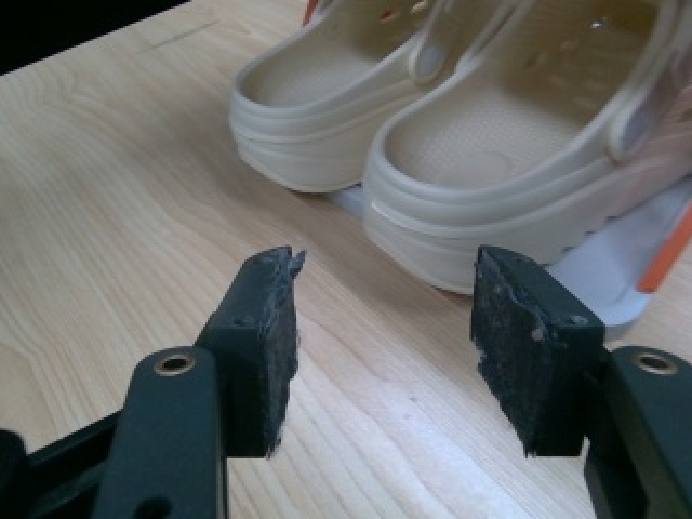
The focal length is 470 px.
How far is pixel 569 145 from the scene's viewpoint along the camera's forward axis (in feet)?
0.58

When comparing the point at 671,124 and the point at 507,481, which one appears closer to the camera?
the point at 507,481

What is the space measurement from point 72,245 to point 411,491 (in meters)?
0.23

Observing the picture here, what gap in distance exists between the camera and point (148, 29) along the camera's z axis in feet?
1.54

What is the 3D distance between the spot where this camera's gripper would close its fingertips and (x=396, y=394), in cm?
9.6

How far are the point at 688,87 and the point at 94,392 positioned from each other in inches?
11.45

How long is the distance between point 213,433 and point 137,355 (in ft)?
0.60

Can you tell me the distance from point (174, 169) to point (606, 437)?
11.79 inches

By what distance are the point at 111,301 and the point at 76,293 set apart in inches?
0.94

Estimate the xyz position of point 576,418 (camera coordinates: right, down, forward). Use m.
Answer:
(0.037, 0.026, 0.076)

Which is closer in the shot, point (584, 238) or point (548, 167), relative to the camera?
point (548, 167)

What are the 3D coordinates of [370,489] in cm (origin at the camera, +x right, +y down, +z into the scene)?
(0.9, 8.4, 17.1)

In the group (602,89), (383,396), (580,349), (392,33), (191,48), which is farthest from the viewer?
(191,48)

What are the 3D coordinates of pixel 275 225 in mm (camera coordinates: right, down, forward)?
(-40, -19, 266)

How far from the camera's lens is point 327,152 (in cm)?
23.6

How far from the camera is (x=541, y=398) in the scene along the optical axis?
7.5 centimetres

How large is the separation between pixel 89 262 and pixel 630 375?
27.1cm

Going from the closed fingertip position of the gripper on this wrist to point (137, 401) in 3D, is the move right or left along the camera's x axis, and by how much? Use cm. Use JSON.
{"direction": "left", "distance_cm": 3.7}

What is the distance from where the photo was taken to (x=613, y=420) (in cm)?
6.8

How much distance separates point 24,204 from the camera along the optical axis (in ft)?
1.00

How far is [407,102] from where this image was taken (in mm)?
243

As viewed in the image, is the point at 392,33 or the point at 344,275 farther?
the point at 392,33

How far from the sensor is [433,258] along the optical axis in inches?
7.38

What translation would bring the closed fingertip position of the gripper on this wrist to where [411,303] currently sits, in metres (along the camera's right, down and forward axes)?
(0.022, 0.014, 0.109)

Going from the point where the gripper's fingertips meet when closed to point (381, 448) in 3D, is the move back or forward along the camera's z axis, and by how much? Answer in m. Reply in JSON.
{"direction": "forward", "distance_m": 0.068}

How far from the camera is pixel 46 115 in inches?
14.93

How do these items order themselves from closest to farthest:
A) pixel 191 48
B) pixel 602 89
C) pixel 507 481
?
pixel 507 481 < pixel 602 89 < pixel 191 48
